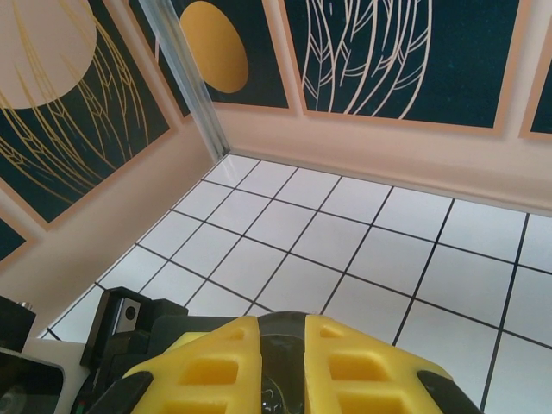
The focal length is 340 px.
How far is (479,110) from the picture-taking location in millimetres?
467

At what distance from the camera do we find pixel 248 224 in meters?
0.627

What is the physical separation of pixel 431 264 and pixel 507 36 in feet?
0.966

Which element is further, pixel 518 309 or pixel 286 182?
pixel 286 182

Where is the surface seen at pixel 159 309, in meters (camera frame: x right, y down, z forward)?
(-0.057, 0.048, 0.165)

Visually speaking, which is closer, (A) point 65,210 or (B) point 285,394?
(B) point 285,394

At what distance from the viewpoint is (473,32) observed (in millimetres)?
410

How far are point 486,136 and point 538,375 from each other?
0.311 metres

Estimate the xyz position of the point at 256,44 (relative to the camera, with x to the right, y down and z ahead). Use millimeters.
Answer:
(-34, -296, 604)

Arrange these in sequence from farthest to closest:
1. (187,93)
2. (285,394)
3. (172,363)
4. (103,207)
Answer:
(187,93), (103,207), (285,394), (172,363)

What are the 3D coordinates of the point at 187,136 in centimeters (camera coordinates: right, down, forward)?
(-20.6, -17.3, 79.7)

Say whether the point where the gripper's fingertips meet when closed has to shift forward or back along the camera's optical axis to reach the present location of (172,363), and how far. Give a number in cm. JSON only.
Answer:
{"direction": "back", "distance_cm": 2.6}

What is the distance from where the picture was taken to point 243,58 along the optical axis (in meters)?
0.643

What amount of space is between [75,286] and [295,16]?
61.4 centimetres

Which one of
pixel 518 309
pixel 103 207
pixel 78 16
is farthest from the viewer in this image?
pixel 103 207

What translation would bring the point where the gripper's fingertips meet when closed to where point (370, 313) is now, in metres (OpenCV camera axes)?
(0.123, 0.101, 0.354)

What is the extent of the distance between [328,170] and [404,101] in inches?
8.14

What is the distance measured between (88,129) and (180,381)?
66.3 cm

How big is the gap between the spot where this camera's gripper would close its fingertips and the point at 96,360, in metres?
0.095

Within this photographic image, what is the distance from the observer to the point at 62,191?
605 mm

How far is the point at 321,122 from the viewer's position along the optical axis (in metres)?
0.645

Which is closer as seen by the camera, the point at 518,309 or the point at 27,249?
the point at 518,309

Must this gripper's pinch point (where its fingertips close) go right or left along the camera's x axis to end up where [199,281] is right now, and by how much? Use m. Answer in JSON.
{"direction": "left", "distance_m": 0.127}

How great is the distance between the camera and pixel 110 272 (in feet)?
2.072

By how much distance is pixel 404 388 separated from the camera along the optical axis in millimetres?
58

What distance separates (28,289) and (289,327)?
673mm

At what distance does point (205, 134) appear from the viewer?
2.707 feet
